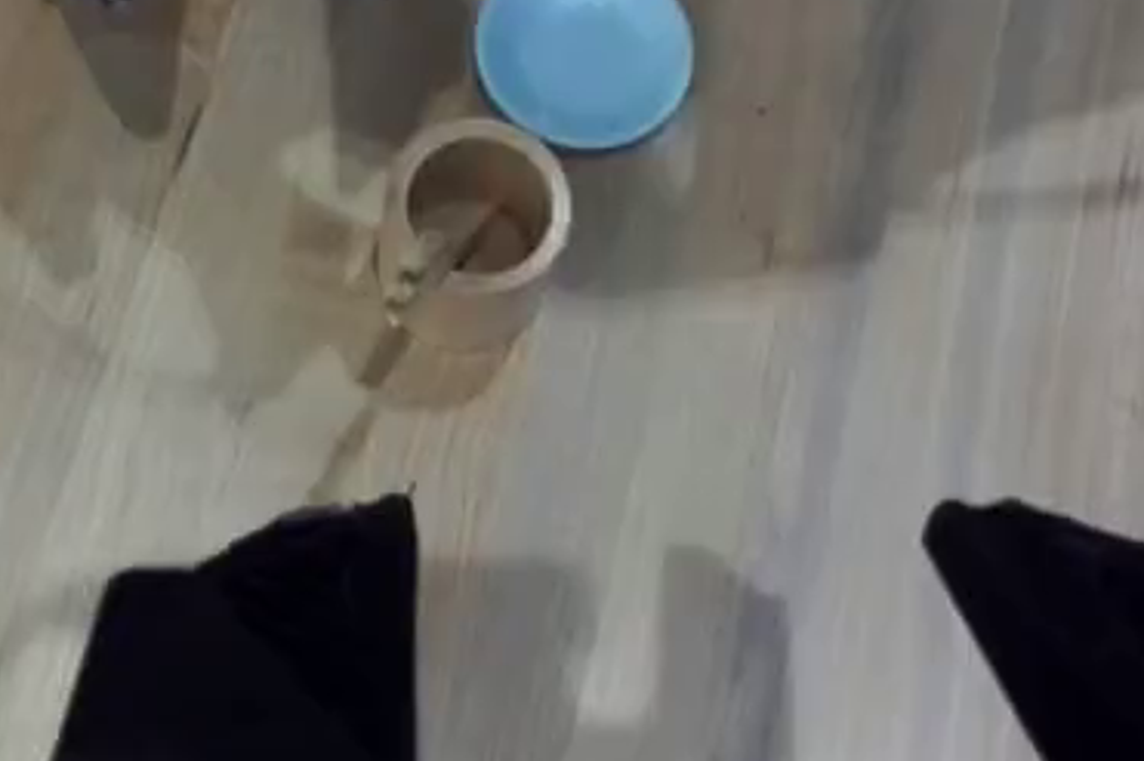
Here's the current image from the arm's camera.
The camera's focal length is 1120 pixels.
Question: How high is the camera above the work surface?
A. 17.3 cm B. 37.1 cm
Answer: B.

